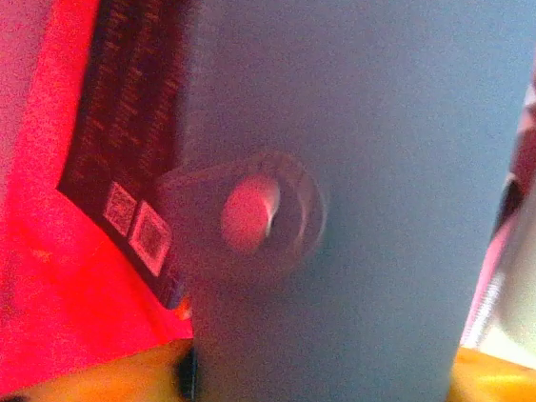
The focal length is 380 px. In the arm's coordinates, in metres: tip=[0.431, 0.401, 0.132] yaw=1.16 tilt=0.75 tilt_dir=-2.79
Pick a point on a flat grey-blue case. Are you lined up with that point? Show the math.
Flat grey-blue case: at (381, 126)
Where the gripper would land if it went straight down: (307, 356)
Error right in the picture ≈ 0.031 m
Error up in the picture ≈ 0.046 m
Picture right, in the arm's axes = (cos(yaw), sin(yaw)) = (cos(1.16), sin(1.16)) = (0.399, 0.917)
Picture up, in the arm's axes = (-sin(yaw), cos(yaw)) = (-0.917, 0.399)
Move = error right · picture right + error up · picture up = 0.031 · (0.399, 0.917) + 0.046 · (-0.917, 0.399) = (-0.030, 0.047) m
Target = tip + move = (0.431, 0.401) + (-0.030, 0.047) = (0.401, 0.448) m
Distance to move = √((-0.030)² + 0.047²) = 0.056 m
Lined up (within 0.02 m)? 0.056 ≥ 0.02, so no
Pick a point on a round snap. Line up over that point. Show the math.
Round snap: at (250, 216)
Where the gripper would land if it went straight down: (307, 356)
Error right in the picture ≈ 0.012 m (measured in the arm's xy plane; from this camera angle, the point appears left of the landing spot)
Error up in the picture ≈ 0.033 m
Picture right, in the arm's axes = (cos(yaw), sin(yaw)) = (cos(1.16), sin(1.16)) = (0.399, 0.917)
Picture up, in the arm's axes = (-sin(yaw), cos(yaw)) = (-0.917, 0.399)
Move = error right · picture right + error up · picture up = 0.012 · (0.399, 0.917) + 0.033 · (-0.917, 0.399) = (-0.025, 0.024) m
Target = tip + move = (0.431, 0.401) + (-0.025, 0.024) = (0.406, 0.425) m
Distance to move = √((-0.025)² + 0.024²) = 0.035 m
Already lined up (within 0.02 m)? 0.035 ≥ 0.02, so no
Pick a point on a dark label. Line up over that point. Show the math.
Dark label: at (129, 134)
Where the gripper would land if it went straight down: (307, 356)
Error right in the picture ≈ -0.141 m
Error up in the picture ≈ 0.087 m
Picture right, in the arm's axes = (cos(yaw), sin(yaw)) = (cos(1.16), sin(1.16)) = (0.399, 0.917)
Picture up, in the arm's axes = (-sin(yaw), cos(yaw)) = (-0.917, 0.399)
Move = error right · picture right + error up · picture up = -0.141 · (0.399, 0.917) + 0.087 · (-0.917, 0.399) = (-0.136, -0.095) m
Target = tip + move = (0.431, 0.401) + (-0.136, -0.095) = (0.295, 0.306) m
Distance to move = √((-0.136)² + (-0.095)²) = 0.166 m
Already lined up (within 0.02 m)? 0.166 ≥ 0.02, so no
